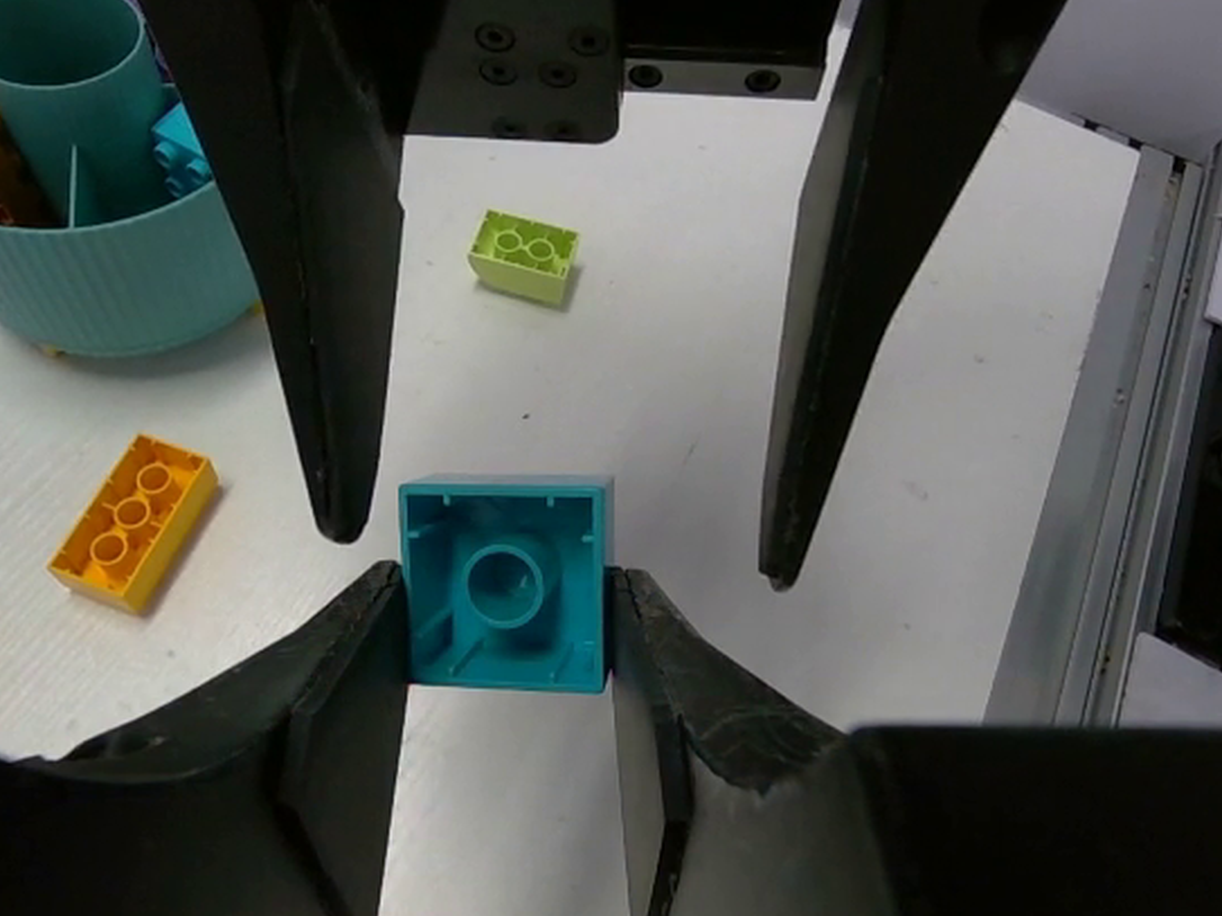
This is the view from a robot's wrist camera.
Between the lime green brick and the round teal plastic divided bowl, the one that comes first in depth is the round teal plastic divided bowl.
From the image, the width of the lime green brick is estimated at 5 centimeters.
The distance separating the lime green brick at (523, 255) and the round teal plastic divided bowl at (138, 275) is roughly 17 centimeters.
